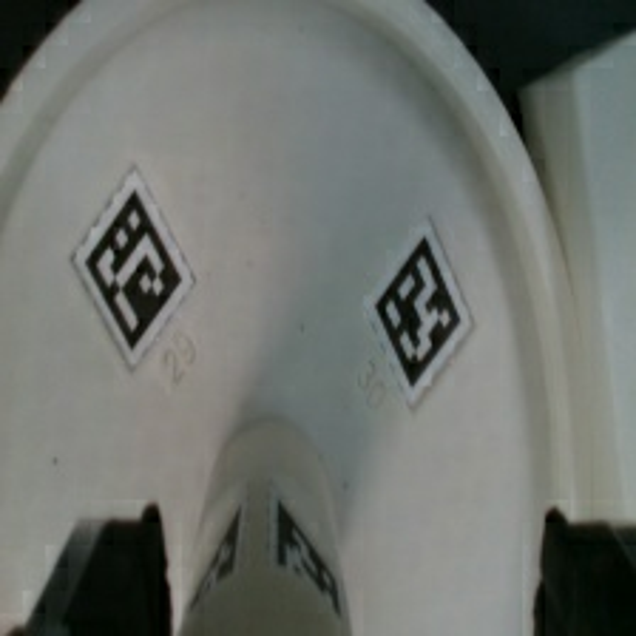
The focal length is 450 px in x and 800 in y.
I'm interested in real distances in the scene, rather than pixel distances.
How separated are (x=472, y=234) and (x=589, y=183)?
0.032 m

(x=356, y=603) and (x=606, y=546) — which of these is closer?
(x=606, y=546)

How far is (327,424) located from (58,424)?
0.277 ft

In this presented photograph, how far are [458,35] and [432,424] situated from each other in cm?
7.0

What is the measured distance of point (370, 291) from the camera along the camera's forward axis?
144 mm

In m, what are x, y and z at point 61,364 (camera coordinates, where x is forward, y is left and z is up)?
(0.139, 0.080, -0.009)

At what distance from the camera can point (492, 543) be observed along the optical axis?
15.5cm

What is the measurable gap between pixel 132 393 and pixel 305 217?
0.063m

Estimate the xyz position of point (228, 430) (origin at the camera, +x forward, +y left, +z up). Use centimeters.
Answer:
(14.5, 3.0, -2.1)

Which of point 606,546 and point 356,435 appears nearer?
point 606,546

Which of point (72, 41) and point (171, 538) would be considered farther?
point (171, 538)

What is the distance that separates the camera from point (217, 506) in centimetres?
12.2

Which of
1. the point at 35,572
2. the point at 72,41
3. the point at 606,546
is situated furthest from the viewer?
the point at 35,572

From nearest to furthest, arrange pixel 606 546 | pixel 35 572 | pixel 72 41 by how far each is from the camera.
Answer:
pixel 606 546 → pixel 72 41 → pixel 35 572

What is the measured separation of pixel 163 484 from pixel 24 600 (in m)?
0.050

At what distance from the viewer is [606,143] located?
12.6cm

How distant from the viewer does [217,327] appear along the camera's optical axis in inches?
5.56

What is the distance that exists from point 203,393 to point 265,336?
2.2 cm

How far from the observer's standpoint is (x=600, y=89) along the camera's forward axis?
125mm

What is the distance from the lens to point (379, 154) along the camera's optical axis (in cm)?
13.9

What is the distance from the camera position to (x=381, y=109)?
13.8 centimetres

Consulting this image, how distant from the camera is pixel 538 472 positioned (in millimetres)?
152

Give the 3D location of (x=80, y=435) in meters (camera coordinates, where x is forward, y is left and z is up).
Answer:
(0.141, 0.076, -0.022)
